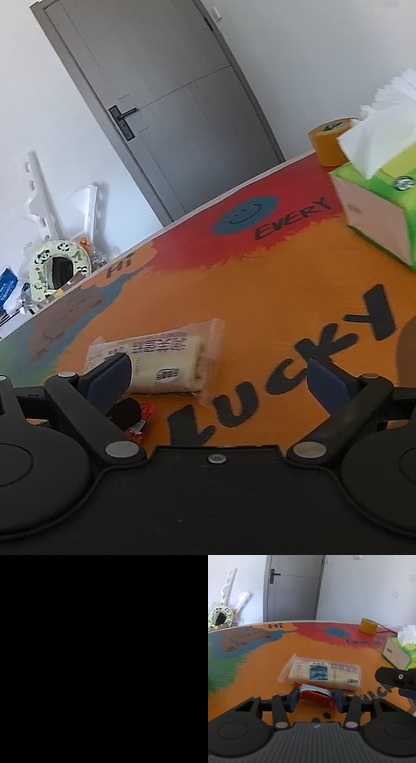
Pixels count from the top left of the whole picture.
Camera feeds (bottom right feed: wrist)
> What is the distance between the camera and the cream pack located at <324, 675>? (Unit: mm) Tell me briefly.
The camera sees the cream pack located at <324, 675> at a depth of 176 millimetres.
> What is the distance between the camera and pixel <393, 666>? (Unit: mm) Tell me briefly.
The camera sees pixel <393, 666> at a depth of 267 millimetres.
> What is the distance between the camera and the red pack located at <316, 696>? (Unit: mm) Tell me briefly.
The camera sees the red pack located at <316, 696> at a depth of 132 millimetres.
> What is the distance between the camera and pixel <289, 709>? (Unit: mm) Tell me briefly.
The camera sees pixel <289, 709> at a depth of 99 millimetres.
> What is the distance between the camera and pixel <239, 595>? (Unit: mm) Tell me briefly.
The camera sees pixel <239, 595> at a depth of 1254 millimetres.
